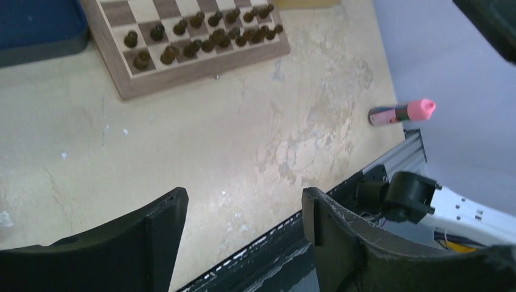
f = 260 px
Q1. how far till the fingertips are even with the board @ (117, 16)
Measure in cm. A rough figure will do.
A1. Approx. 25 cm.

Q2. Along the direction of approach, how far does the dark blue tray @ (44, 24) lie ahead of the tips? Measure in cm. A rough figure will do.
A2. Approx. 22 cm.

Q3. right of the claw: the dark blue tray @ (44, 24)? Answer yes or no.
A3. No.

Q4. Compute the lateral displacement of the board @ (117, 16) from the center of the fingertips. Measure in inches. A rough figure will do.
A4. Left 7 in.

